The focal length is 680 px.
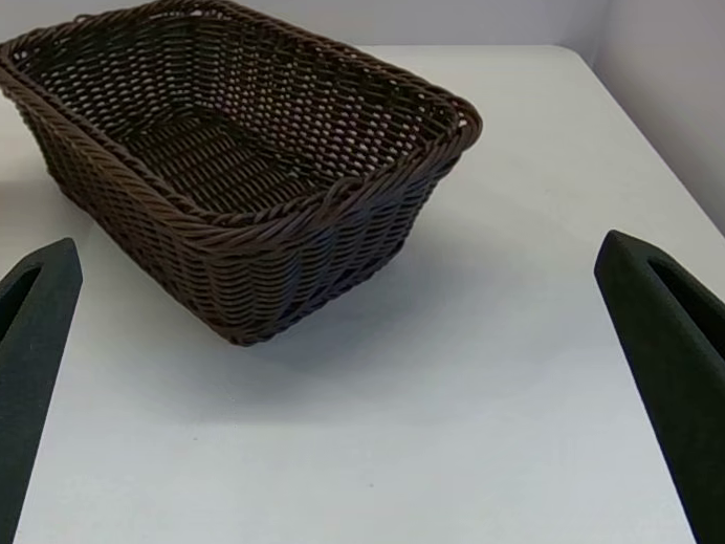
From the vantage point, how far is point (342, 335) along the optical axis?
392mm

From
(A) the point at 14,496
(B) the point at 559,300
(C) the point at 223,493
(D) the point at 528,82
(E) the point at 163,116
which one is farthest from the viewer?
(D) the point at 528,82

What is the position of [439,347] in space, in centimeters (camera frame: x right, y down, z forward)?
(4.2, 4.3, 39.0)

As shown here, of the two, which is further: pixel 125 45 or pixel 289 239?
pixel 125 45

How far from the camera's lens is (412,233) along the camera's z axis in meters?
0.475

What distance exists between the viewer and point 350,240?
365 millimetres

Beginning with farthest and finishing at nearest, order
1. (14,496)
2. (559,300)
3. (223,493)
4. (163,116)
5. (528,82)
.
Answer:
(528,82) > (163,116) > (559,300) > (223,493) > (14,496)

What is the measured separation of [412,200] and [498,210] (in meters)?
0.135

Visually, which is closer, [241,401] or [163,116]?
[241,401]

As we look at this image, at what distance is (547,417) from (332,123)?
0.235 metres

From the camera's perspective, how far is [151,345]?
0.376 metres

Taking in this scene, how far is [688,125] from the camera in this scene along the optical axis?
574mm

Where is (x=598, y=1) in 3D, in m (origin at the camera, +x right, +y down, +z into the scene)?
(0.230, -0.267, 0.708)

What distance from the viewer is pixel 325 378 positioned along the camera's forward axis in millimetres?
366

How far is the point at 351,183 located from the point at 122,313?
16.6 cm

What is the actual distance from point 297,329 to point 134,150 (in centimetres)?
22.3

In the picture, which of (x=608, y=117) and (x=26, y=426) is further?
(x=608, y=117)

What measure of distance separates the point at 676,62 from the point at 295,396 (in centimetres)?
44.2

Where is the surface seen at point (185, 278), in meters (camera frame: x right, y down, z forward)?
(-0.098, 0.004, 0.364)

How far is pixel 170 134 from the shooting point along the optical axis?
533 millimetres

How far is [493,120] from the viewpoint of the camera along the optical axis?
2.004 ft

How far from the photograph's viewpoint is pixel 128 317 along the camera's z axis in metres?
0.393

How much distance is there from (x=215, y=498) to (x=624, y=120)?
19.27 inches
